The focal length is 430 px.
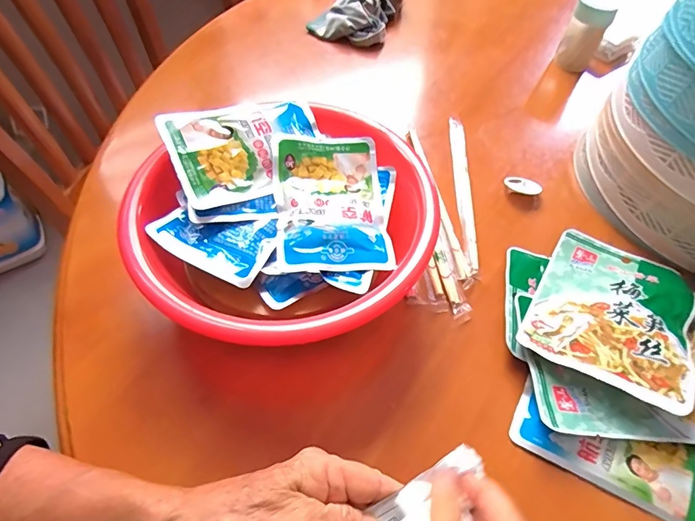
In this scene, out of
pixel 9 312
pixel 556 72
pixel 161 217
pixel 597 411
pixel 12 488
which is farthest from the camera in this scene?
pixel 9 312

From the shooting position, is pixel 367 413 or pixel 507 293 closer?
pixel 367 413

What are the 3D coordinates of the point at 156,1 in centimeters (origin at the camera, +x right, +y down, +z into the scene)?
(-51.7, -70.1, 117.4)

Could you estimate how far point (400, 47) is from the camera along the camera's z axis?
1.990 ft

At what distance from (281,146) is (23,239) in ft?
3.75

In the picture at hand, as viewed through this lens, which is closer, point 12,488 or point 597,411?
point 12,488

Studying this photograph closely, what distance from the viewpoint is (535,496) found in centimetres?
28.5

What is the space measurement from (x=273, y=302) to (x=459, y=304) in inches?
5.98

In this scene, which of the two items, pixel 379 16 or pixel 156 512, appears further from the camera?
pixel 379 16

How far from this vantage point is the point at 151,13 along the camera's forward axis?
1199mm

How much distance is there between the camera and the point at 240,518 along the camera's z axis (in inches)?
8.33

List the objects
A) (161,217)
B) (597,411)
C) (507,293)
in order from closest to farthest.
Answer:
(597,411)
(161,217)
(507,293)

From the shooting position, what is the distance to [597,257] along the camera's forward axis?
389 mm

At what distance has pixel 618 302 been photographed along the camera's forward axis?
338mm

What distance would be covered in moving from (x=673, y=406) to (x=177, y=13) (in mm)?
1440

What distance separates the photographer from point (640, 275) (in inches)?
14.59

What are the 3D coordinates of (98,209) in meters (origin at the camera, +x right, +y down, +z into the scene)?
(-0.238, -0.049, 0.414)

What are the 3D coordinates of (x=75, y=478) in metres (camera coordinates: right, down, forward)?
(-0.150, 0.120, 0.240)

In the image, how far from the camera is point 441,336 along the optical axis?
34.4 cm

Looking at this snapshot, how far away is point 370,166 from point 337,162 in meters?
0.03

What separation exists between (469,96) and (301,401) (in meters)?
0.42

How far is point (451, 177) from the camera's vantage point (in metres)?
0.44

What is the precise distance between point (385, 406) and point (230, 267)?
0.15 meters
